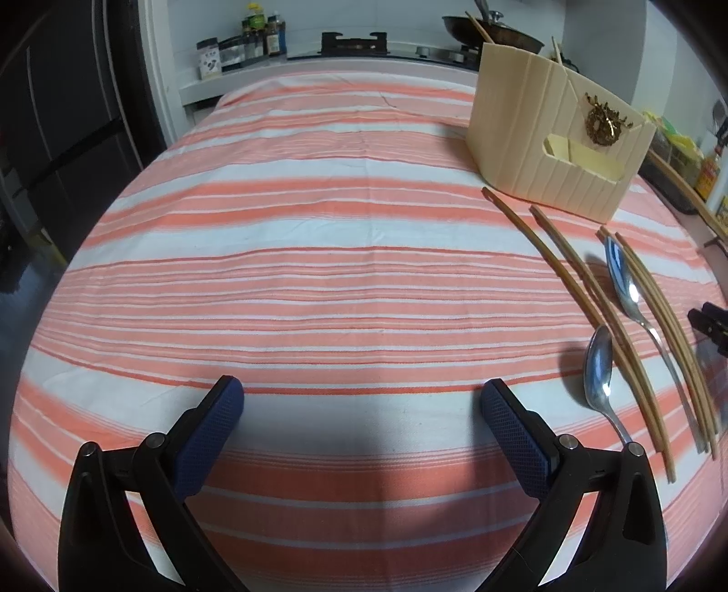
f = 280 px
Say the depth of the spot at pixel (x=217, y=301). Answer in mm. 132 millimeters
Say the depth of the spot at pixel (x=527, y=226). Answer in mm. 168 millimeters
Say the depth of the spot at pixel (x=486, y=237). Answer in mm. 163 millimeters
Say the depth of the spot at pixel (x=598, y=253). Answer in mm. 165 millimeters
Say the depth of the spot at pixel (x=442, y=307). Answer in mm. 133 millimeters
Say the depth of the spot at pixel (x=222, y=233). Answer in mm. 162 millimeters
